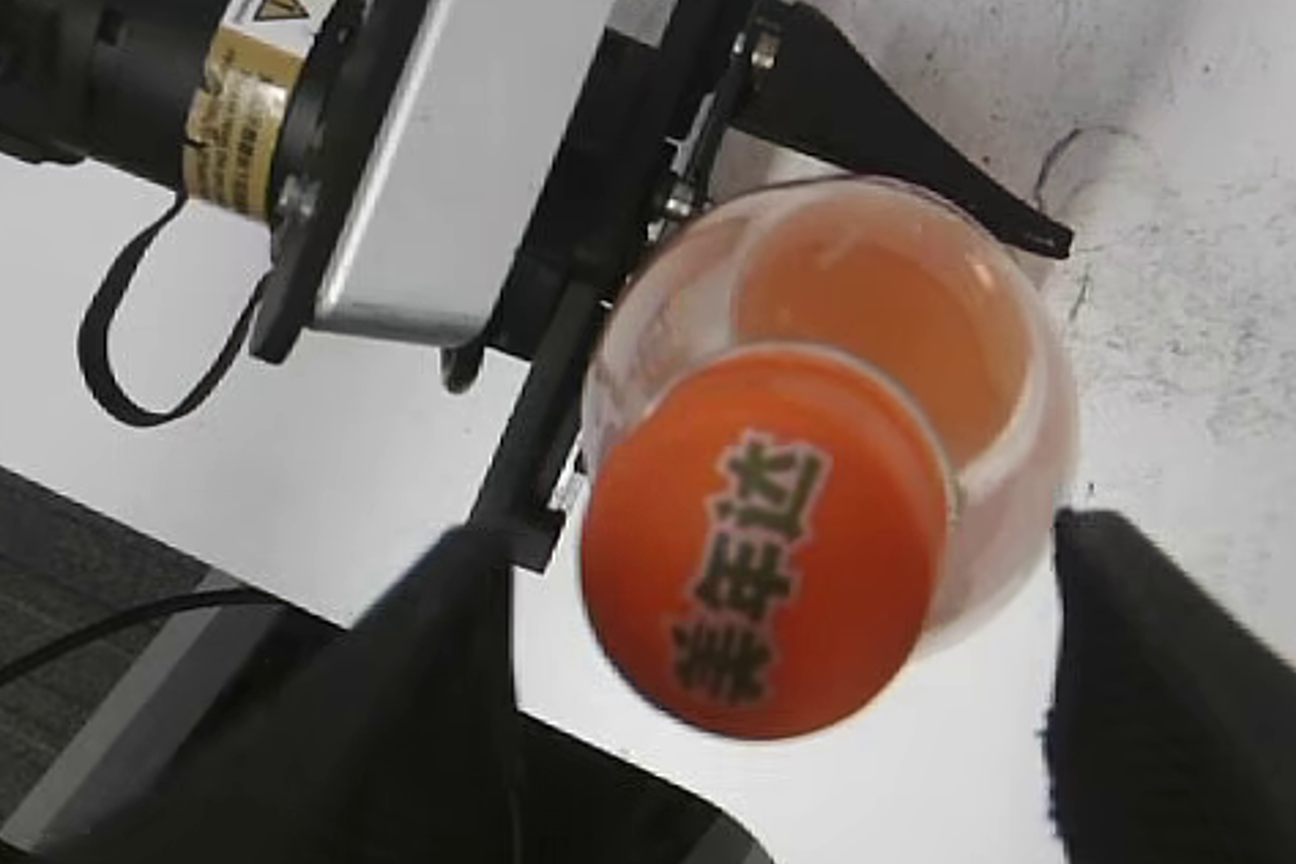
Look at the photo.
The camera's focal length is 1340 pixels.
The vector from the orange cap at [769, 518] to the bottle at [829, 395] has a length of 0.011 metres.
A gripper closing on the orange cap at [769, 518] needs an opening of about 0.030 metres.
The camera is separated from the orange cap at [769, 518] by 0.102 metres.
